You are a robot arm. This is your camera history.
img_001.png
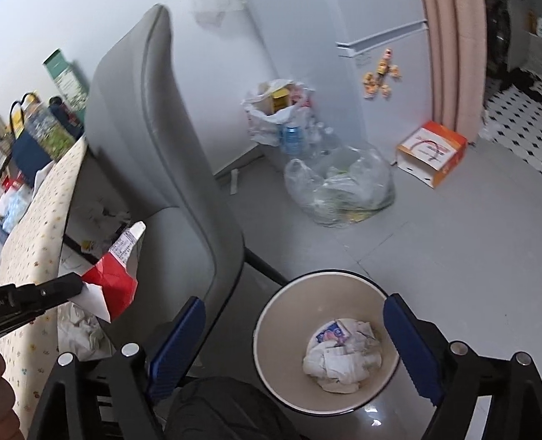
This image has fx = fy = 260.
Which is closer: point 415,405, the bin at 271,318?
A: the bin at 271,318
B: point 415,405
A
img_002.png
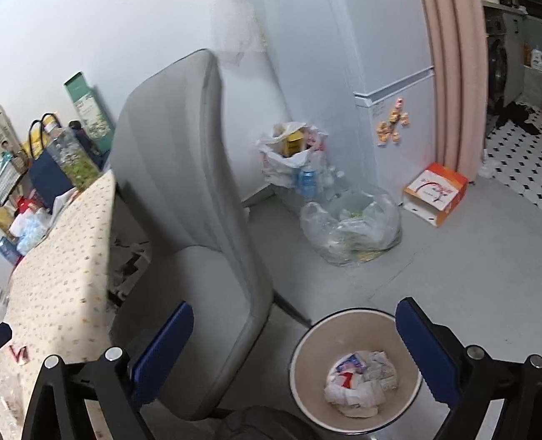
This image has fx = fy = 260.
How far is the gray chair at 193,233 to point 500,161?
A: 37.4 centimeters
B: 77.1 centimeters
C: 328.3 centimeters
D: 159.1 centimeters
D
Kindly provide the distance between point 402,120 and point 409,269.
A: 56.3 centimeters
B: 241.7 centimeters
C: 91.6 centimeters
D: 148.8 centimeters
A
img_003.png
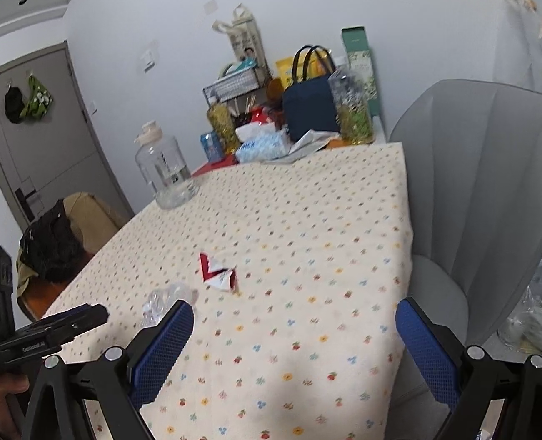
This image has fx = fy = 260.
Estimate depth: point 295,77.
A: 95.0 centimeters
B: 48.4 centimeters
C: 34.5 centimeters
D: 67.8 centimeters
D
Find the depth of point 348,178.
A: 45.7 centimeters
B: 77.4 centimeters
A
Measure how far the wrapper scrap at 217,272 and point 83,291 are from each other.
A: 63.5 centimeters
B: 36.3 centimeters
B
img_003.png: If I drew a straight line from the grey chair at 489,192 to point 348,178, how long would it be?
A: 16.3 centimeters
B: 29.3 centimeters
B
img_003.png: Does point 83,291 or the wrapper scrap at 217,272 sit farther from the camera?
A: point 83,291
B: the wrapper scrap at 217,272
A
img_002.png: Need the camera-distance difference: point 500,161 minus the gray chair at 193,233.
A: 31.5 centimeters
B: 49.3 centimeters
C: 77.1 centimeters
A
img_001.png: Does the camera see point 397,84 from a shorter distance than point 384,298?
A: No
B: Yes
A
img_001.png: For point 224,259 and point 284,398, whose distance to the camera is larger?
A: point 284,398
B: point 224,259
B
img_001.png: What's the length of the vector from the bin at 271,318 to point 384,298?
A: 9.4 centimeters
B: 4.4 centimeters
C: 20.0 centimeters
C
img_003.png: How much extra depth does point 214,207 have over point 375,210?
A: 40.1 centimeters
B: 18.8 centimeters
B
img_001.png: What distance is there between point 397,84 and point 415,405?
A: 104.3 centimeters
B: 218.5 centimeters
A
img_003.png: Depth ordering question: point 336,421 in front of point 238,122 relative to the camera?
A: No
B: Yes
B
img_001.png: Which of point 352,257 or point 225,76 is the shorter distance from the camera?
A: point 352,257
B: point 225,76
A
